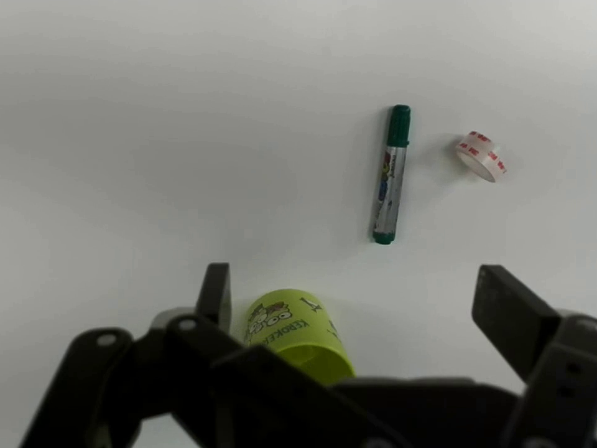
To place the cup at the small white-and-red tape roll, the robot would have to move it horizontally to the right in the image.
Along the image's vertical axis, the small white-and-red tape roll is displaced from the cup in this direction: up.
